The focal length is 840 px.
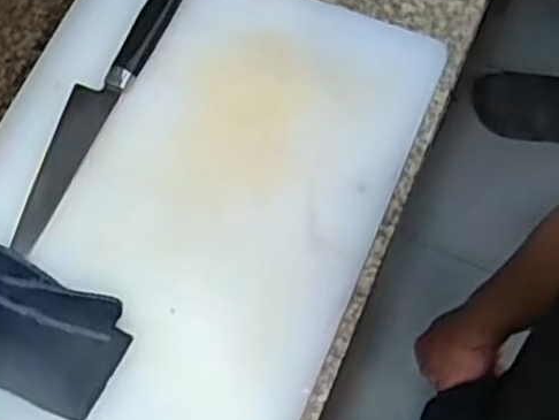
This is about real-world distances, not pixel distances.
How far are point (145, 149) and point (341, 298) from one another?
18.5 cm

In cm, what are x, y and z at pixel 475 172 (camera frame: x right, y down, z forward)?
(39.4, -7.7, 169.9)

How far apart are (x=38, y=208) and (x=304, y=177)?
0.657 feet

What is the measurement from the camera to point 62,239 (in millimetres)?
606

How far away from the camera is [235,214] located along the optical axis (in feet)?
2.028

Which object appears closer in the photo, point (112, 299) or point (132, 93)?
point (112, 299)

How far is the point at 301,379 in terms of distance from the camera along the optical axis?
22.58 inches

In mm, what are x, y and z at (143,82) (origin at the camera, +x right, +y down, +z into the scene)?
(-107, -100, 651)

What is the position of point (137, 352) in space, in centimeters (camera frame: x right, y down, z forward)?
(-9.8, 9.8, 57.5)

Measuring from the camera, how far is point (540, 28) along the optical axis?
1638 mm

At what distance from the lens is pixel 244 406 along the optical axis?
0.566 metres

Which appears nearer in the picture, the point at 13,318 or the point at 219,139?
the point at 13,318

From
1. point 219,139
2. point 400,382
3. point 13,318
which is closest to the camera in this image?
point 13,318

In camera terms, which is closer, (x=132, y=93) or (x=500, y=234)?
(x=132, y=93)

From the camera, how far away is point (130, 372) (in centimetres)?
57.1

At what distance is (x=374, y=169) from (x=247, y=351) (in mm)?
167

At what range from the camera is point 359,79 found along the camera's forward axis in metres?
0.674

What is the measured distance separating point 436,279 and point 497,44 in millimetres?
478

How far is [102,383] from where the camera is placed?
0.566 meters

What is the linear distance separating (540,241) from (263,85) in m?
0.239

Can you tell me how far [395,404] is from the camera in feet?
5.056

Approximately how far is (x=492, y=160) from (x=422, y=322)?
362 mm

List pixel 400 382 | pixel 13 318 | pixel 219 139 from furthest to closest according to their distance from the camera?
pixel 400 382 > pixel 219 139 > pixel 13 318
